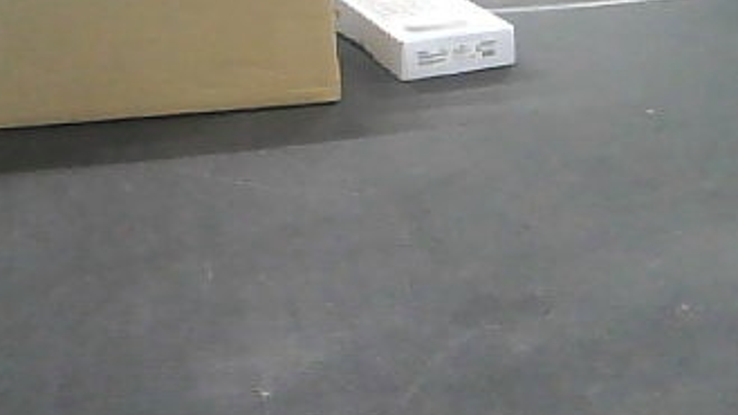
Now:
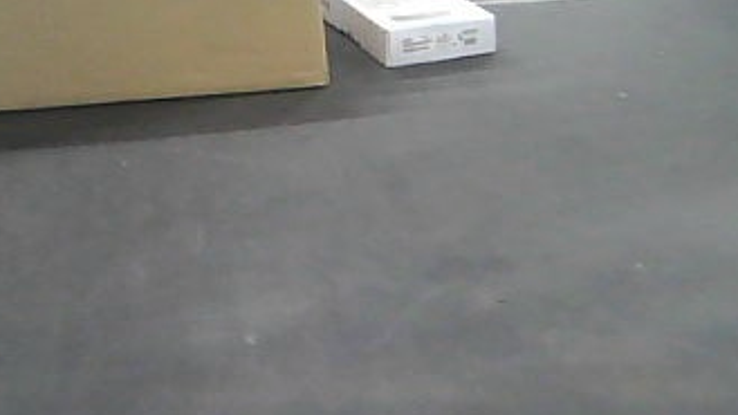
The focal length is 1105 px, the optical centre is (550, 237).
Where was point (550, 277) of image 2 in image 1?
[588, 319]
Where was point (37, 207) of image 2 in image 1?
[32, 238]
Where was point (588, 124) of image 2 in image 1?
[617, 144]
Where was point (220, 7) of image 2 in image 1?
[227, 20]
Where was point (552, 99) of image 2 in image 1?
[577, 117]
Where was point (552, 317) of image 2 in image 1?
[593, 367]
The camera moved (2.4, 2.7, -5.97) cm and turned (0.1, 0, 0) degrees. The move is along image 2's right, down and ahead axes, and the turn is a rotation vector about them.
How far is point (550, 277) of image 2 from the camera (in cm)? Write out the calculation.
In image 1: (588, 319)
Lens distortion: small
With the camera's turn undone = (588, 319) rotated by (-0.1, 0, 0) degrees = (588, 321)
Parallax in y = 321 - 277 = 44 px
Pixels from centre = 321 - 237 = 84 px
Depth = (focal length * move down - pixels from centre * move ahead) / parallax = (1105 * 2.7 - 84 * (-5.97)) / 44 = (2983.5 - (-501.48)) / 44 = 3484.98 / 44 = 79.2 cm
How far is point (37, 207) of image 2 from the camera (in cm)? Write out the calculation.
In image 1: (32, 238)
Lens distortion: small
With the camera's turn undone = (32, 238) rotated by (-0.1, 0, 0) degrees = (32, 240)
Parallax in y = 240 - 207 = 33 px
Pixels from centre = 240 - 237 = 3 px
Depth = (focal length * move down - pixels from centre * move ahead) / parallax = (1105 * 2.7 - 3 * (-5.97)) / 33 = (2983.5 - (-17.91)) / 33 = 3001.41 / 33 = 91.0 cm
